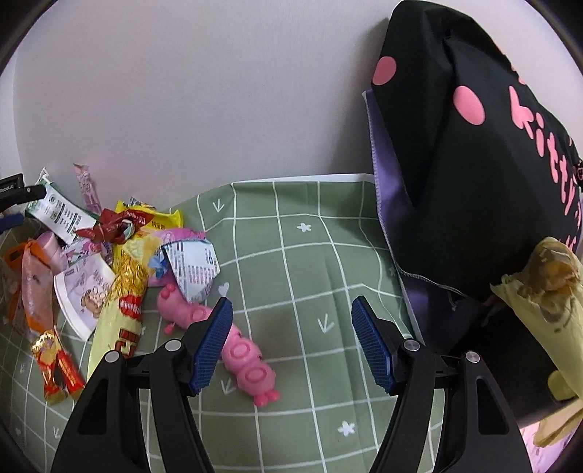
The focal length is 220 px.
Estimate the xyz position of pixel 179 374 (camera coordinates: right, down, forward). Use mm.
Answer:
(-39, 45, 62)

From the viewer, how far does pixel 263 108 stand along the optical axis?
213 mm

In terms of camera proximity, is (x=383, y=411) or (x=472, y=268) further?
(x=472, y=268)

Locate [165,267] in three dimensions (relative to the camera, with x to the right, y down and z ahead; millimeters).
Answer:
(-124, 22, 197)

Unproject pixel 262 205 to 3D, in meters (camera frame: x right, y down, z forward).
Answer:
(-0.033, -0.046, 0.256)

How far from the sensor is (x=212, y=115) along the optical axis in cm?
21.0

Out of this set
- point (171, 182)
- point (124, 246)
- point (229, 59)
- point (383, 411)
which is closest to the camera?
point (383, 411)

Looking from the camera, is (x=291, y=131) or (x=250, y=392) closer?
(x=250, y=392)

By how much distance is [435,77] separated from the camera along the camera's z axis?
12.9 cm

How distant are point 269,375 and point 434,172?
0.720ft

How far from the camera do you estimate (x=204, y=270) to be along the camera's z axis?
209 millimetres

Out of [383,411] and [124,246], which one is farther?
[124,246]

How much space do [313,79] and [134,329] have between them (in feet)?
1.034

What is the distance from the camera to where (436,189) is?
0.548 feet

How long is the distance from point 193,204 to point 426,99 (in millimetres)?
289

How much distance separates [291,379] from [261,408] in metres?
0.038

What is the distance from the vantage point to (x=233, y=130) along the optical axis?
0.225m

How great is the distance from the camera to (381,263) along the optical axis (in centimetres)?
21.8

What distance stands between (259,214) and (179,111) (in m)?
0.157

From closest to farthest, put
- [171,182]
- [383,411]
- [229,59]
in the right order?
[383,411] < [229,59] < [171,182]

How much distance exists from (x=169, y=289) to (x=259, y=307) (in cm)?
9.0

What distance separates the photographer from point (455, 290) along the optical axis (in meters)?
0.206

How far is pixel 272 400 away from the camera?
146mm
